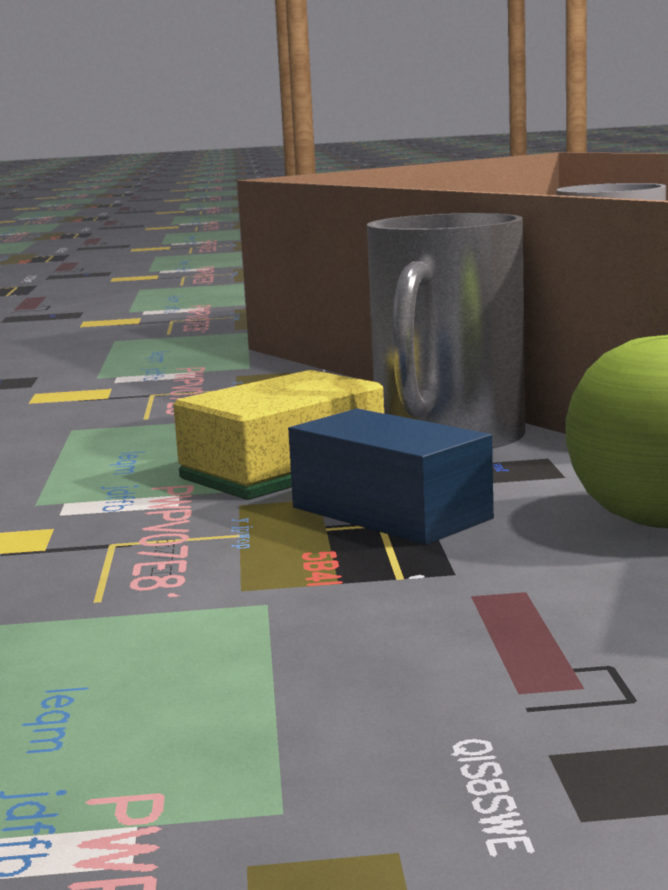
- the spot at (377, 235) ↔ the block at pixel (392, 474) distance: 0.16 m.
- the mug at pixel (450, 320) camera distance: 0.62 m.
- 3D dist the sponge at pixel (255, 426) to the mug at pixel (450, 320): 0.11 m.
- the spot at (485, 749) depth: 0.35 m.
